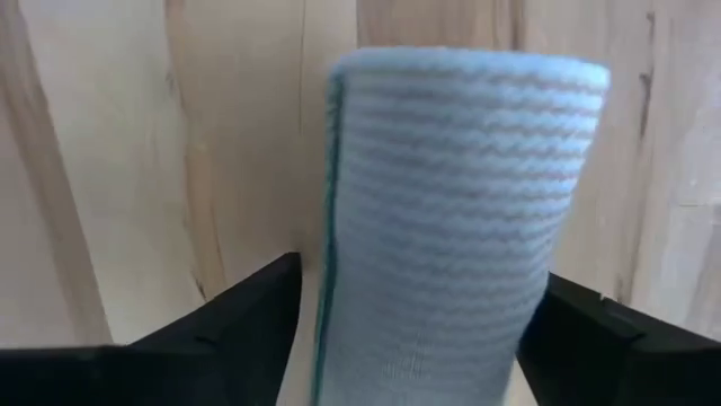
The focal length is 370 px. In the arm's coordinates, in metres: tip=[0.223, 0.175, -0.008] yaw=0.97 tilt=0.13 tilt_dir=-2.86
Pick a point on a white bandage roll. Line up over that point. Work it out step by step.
White bandage roll: at (462, 214)
Spot straight below the gripper: (403, 266)
Offset right in the image ≈ 0.010 m
Offset up in the image ≈ 0.028 m
Image right, in the arm's axes = (cos(yaw), sin(yaw)) = (cos(0.97), sin(0.97)) = (0.565, 0.825)
Image up, in the arm's axes = (-sin(yaw), cos(yaw)) = (-0.825, 0.565)
Move = offset right × image right + offset up × image up = 0.010 × (0.565, 0.825) + 0.028 × (-0.825, 0.565) = (-0.017, 0.024) m
Target = tip + move = (0.223, 0.175) + (-0.017, 0.024) = (0.206, 0.199) m
Distance to move = √((-0.017)² + 0.024²) = 0.029 m
Lined up before the move (within 0.02 m)? 0.029 ≥ 0.02, so no
